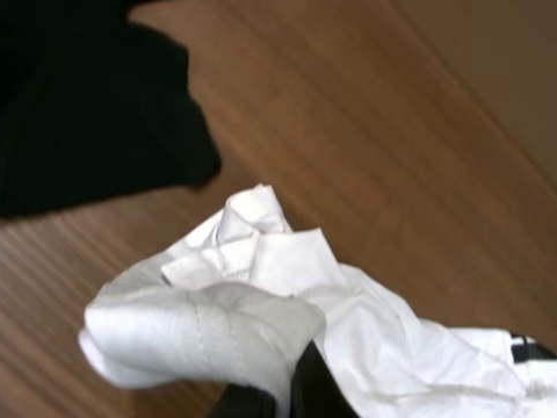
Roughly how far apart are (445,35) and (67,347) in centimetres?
59.0

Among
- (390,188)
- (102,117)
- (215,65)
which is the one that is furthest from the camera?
(390,188)

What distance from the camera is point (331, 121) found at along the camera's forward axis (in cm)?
40.8

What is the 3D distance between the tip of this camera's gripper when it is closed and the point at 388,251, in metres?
0.32

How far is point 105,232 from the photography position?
0.27 meters

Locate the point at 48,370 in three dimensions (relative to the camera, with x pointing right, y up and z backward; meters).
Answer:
(-0.141, -0.099, -0.231)

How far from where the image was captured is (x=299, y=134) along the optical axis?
38.1cm

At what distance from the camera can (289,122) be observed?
1.242 feet

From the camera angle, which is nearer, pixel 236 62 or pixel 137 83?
pixel 137 83

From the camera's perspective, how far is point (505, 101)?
563 mm

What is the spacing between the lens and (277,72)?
391mm

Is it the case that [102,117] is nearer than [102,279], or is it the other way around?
[102,279]

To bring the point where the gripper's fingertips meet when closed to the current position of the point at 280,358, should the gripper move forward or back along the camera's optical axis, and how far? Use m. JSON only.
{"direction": "back", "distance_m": 0.021}

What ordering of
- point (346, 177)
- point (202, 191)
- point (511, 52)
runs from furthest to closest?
point (511, 52), point (346, 177), point (202, 191)

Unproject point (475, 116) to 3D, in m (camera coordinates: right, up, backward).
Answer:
(0.296, 0.139, -0.556)

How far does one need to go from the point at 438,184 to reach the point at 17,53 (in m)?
0.44

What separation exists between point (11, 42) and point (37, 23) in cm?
2.3

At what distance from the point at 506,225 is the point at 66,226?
1.741 feet

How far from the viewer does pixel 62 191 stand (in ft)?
0.85

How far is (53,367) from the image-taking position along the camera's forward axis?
0.762 feet

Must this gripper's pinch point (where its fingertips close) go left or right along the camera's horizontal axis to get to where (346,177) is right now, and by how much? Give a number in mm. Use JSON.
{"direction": "right", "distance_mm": 70}

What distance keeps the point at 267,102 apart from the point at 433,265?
0.26 m

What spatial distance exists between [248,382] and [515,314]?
0.52m

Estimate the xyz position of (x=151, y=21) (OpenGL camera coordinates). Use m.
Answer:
(-0.113, 0.166, -0.335)

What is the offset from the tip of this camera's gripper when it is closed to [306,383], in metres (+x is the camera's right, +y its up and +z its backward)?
(0.004, 0.004, 0.031)

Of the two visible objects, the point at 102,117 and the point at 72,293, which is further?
the point at 102,117

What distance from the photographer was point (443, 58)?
0.56m
